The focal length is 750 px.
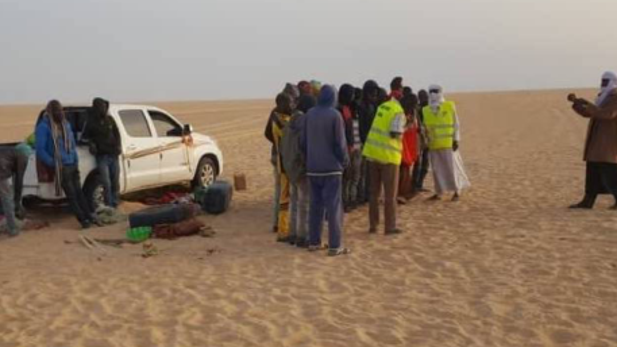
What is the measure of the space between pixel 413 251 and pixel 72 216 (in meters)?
5.53

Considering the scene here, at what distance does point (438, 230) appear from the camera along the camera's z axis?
9.87 m

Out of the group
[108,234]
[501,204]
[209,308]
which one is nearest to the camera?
[209,308]

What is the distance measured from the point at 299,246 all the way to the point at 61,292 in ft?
9.89

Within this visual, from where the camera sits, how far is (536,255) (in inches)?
325

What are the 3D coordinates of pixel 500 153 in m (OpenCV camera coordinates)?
(5.26, -0.56, 21.15)

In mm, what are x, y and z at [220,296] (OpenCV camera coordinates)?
(-812, 1135, 6883)

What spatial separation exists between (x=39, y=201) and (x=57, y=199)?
0.57 m

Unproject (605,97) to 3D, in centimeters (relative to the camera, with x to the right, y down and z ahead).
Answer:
(404, -103, 1060)

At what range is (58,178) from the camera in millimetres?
10150

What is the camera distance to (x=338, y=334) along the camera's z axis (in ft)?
19.2

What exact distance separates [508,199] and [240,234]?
15.8ft

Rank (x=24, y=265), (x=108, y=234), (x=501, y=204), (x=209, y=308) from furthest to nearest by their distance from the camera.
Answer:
1. (x=501, y=204)
2. (x=108, y=234)
3. (x=24, y=265)
4. (x=209, y=308)

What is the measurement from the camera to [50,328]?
5.97 meters

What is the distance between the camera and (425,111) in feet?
39.4

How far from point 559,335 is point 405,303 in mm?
1336

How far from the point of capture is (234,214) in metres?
11.4

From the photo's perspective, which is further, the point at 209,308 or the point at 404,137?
the point at 404,137

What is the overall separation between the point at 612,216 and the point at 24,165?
25.8 ft

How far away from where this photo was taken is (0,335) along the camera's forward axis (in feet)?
19.0

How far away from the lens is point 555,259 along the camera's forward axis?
804 centimetres

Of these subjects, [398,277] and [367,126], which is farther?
[367,126]
